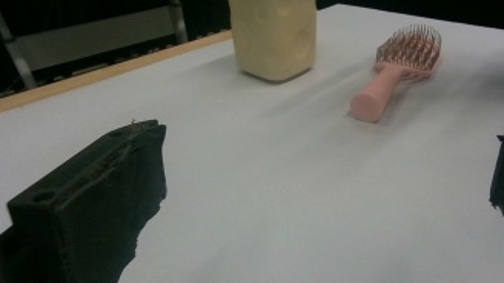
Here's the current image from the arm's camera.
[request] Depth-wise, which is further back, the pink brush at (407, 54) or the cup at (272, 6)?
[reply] pink brush
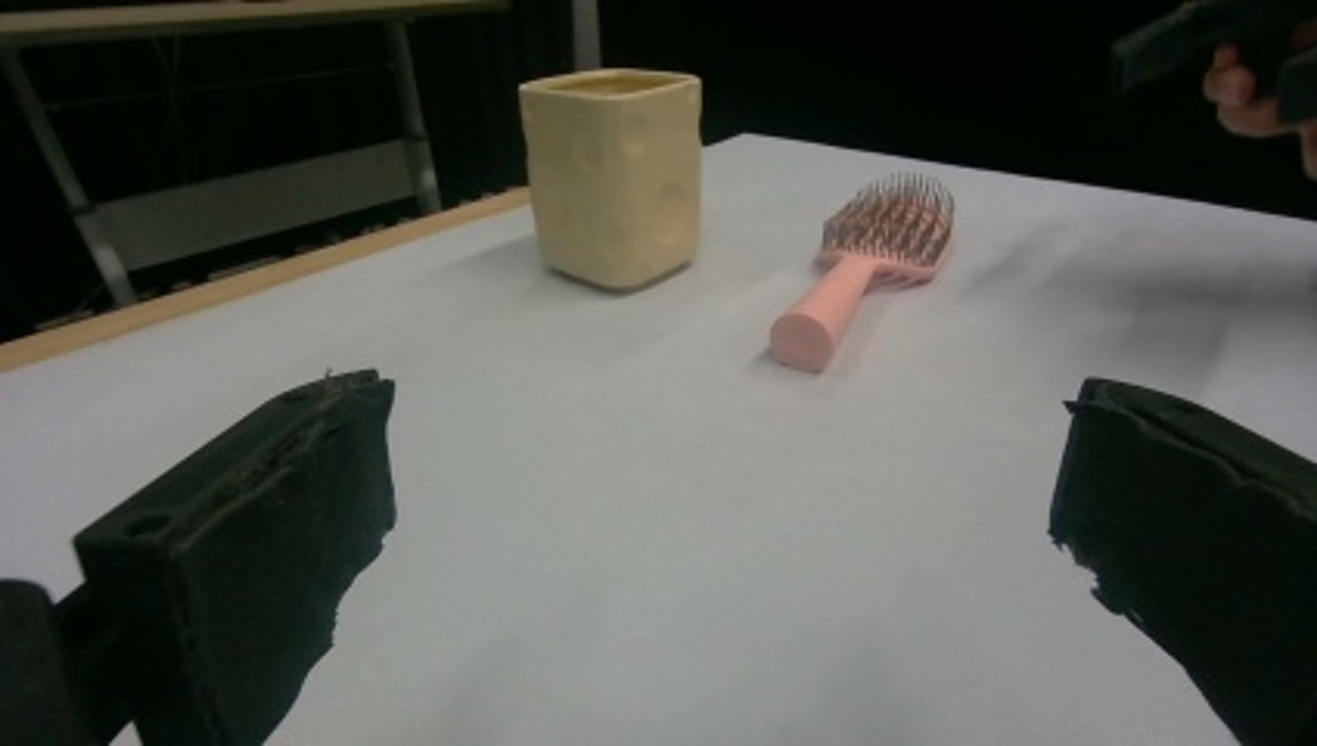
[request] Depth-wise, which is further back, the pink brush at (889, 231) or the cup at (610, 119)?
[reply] pink brush
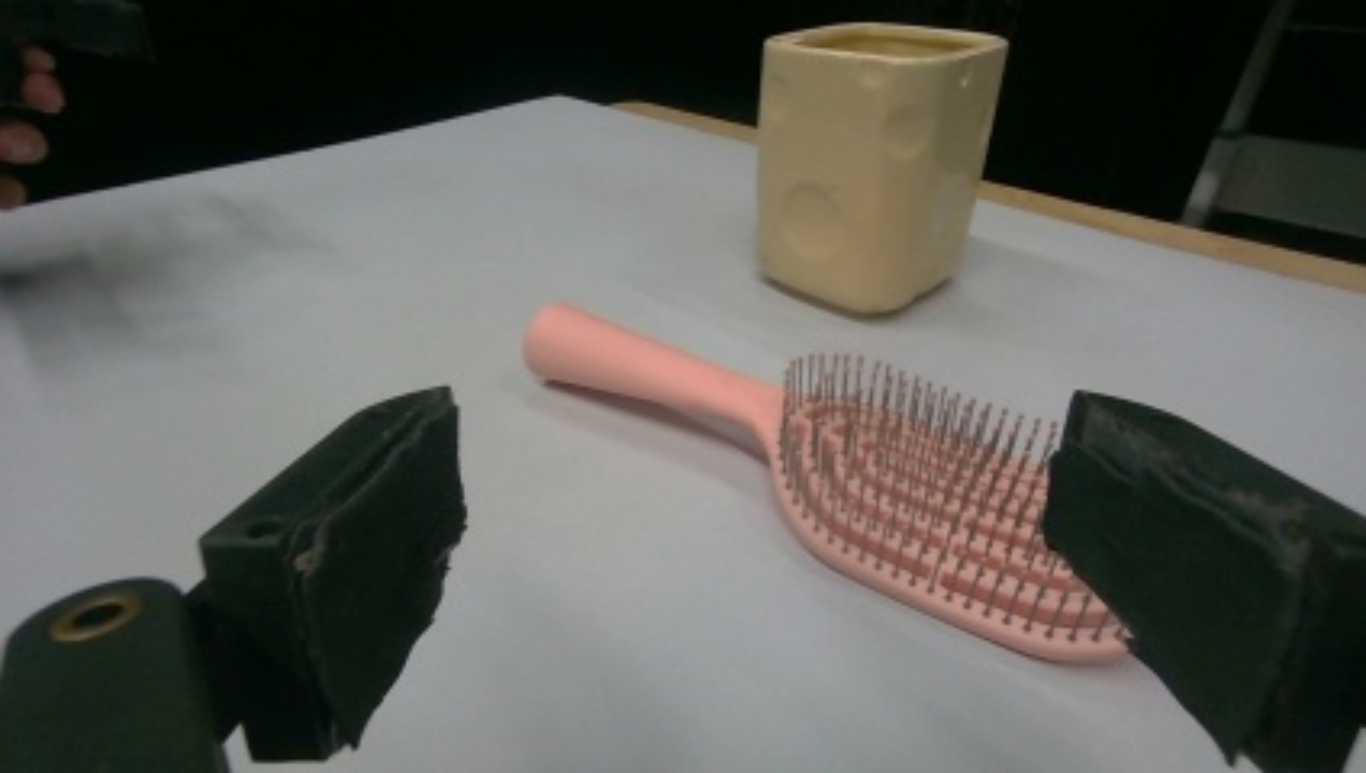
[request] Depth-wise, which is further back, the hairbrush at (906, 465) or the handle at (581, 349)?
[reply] handle
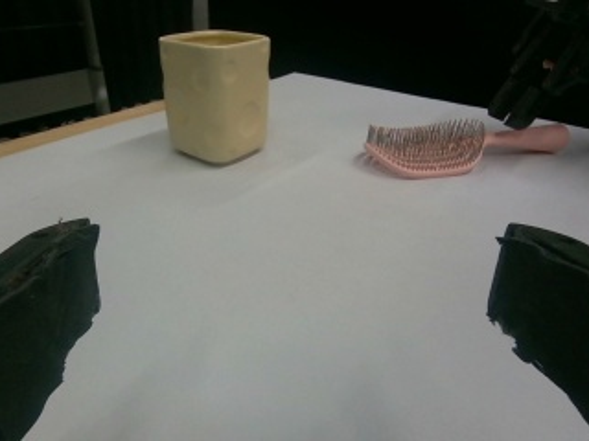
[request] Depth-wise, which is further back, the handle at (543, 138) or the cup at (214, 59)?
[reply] handle
